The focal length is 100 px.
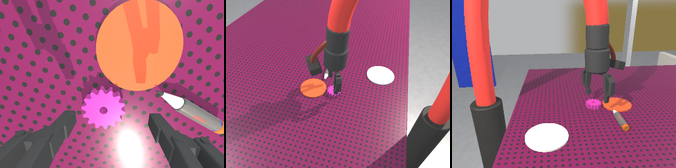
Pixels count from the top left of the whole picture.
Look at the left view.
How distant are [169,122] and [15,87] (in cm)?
18.8

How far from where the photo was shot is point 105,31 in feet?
0.320

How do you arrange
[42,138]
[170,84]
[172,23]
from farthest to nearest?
[170,84] > [172,23] > [42,138]

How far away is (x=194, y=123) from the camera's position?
0.131 meters

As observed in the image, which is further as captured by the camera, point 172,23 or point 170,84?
point 170,84

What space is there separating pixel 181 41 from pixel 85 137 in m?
0.157

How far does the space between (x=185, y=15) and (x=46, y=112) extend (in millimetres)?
183

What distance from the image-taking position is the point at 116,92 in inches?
4.66

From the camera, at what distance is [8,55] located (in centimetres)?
10.7

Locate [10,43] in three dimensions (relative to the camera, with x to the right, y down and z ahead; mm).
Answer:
(-102, -41, 103)

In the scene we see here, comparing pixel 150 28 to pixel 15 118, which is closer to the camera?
pixel 150 28

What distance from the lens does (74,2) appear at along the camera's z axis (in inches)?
3.71

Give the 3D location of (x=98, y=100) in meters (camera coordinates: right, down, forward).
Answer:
(-0.014, 0.018, 0.107)

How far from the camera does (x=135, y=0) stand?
0.299 ft

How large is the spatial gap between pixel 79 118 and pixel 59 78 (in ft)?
0.177

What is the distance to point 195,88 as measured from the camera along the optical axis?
0.118 m

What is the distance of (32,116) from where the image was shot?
0.126 m
